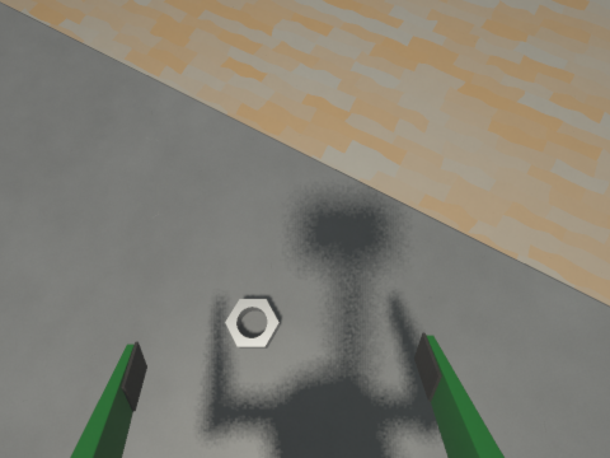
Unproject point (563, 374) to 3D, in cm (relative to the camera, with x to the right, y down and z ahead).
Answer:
(13.8, 7.8, 21.9)

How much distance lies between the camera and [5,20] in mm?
315

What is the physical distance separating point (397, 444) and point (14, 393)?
8.31 inches

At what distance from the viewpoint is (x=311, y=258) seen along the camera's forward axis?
242mm

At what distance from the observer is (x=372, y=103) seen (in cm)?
133.2

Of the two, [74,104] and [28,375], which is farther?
[74,104]

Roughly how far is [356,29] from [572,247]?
100.4 cm

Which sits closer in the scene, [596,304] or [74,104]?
[596,304]

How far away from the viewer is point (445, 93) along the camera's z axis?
4.412 feet

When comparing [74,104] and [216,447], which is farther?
[74,104]

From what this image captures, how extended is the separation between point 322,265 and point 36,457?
0.610ft

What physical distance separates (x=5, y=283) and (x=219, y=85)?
1251mm

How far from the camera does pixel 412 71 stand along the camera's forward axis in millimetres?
1378

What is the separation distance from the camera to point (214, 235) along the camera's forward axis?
248 millimetres

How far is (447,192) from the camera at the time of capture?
121.4cm

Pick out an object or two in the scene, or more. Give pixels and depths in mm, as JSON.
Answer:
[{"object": "nut", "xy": [242, 312], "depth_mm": 220}]

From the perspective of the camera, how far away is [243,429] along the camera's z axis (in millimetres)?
209

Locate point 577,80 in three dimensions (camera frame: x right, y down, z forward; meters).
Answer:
(0.900, -0.491, 1.359)
